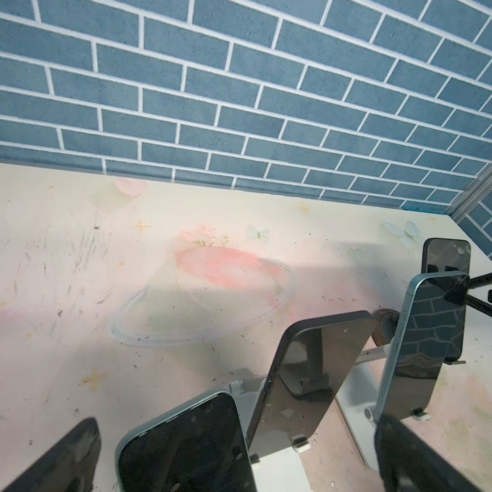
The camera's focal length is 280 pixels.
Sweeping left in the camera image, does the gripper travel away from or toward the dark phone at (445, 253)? away from
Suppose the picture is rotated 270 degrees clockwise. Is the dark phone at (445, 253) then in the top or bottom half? top
